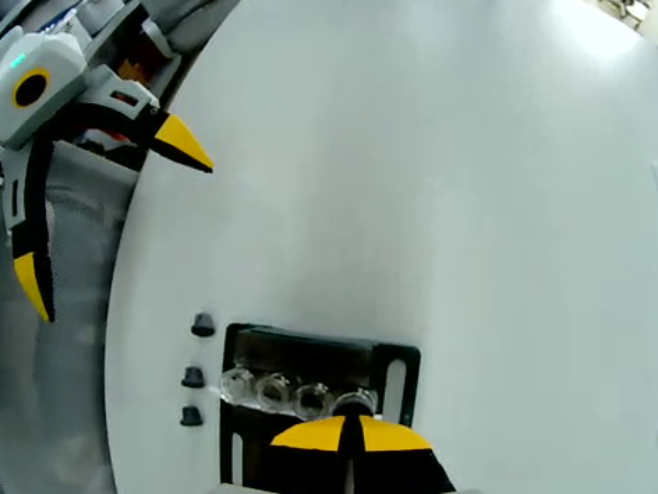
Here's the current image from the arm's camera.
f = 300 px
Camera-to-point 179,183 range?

approx. 25.2 centimetres

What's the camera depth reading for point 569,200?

approx. 17.6 centimetres

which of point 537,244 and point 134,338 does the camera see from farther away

point 134,338

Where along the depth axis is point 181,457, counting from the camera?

approx. 18.1 centimetres

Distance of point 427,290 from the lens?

approx. 18.1 centimetres

